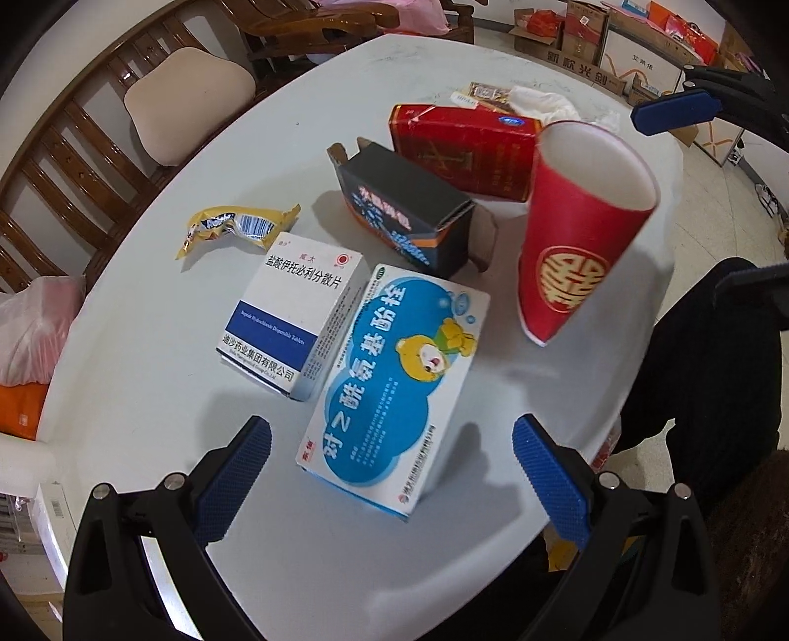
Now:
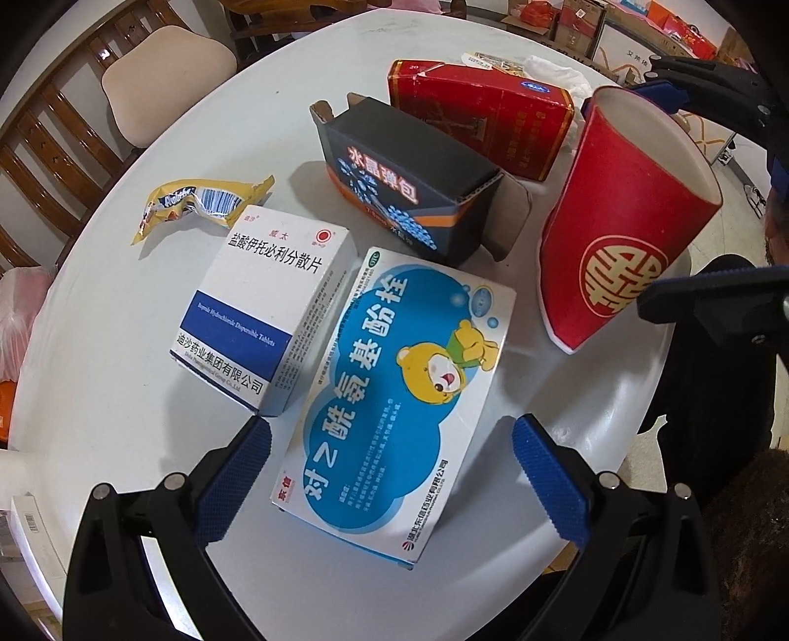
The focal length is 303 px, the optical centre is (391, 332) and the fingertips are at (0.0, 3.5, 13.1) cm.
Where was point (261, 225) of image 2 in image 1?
[292, 249]
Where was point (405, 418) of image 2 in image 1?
[402, 392]
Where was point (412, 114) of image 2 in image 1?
[408, 154]
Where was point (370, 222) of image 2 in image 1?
[379, 243]
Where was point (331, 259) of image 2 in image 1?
[349, 277]
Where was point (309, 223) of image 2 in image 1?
[331, 248]
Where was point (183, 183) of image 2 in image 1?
[223, 209]
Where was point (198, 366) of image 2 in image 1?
[241, 360]
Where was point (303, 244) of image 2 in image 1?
[327, 265]
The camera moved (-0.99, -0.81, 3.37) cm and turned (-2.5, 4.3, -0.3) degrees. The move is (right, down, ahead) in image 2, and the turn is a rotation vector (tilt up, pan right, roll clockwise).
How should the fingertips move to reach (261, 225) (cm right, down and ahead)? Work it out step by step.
Match in image 1: (292, 249)
Lens distortion: too large to triangulate
Depth by eye: about 12.6 cm
Right of the camera: about -6.1 cm
Down from the camera: about -5.0 cm
Offset = (right, down, depth) - fingertips = (-6.1, -5.0, 12.6) - (0.0, 3.5, 13.1) = (-6.1, -8.5, -0.5) cm
Between the fingers? no
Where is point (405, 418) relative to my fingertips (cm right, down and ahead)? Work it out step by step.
Match in image 1: (402, 392)
Lens distortion: small
Corrected for the turn = (402, 392) rotated by (2.5, -4.3, 0.3) degrees = (379, 378)
Shift in y = 378 - 418 = -40 px
Pixels from centre = 378 - 332 = 46 px
Depth = (focal length * move down - pixels from centre * move ahead) / shift = (303 * (-0.81) - 46 * 3.37) / (-40) = (-245.43 - 155.02) / (-40) = -400.45 / (-40) = 10.0 cm
Right of the camera = (x - centre x) * depth / focal length = (405 - 391) * 10.0 / 303 = 0.5 cm
Down from the camera = (y - centre y) * depth / focal length = (418 - 332) * 10.0 / 303 = 2.8 cm
Offset = (right, down, depth) - fingertips = (0.5, 2.8, 10.0) - (0.0, 3.5, 13.1) = (0.5, -0.7, -3.1) cm
Between the fingers? maybe
